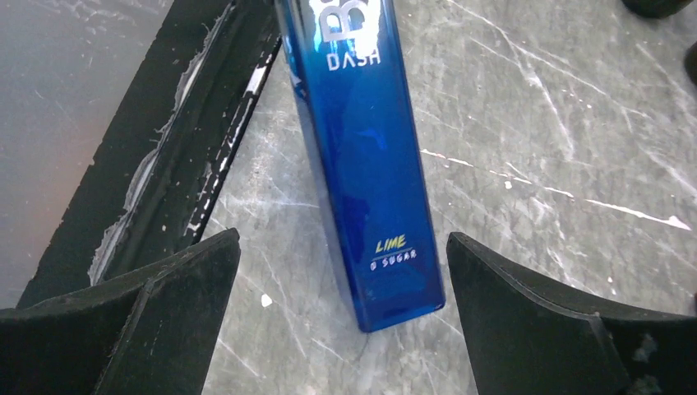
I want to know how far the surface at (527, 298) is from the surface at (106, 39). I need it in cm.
approximately 43.8cm
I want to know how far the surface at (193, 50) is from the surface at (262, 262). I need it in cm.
approximately 22.4cm
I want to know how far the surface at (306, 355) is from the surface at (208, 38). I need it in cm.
approximately 31.8cm
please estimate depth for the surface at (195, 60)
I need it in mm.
approximately 352mm
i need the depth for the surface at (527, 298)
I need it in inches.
approximately 3.1in
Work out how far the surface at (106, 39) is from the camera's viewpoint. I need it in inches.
approximately 14.0in
